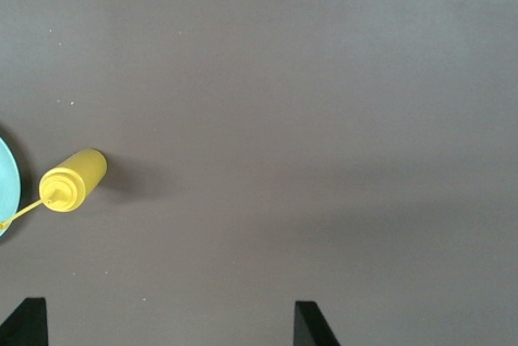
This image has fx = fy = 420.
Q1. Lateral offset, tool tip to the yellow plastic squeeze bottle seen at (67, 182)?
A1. left by 4.8 inches

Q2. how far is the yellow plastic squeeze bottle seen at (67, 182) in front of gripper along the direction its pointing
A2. 10.3 inches

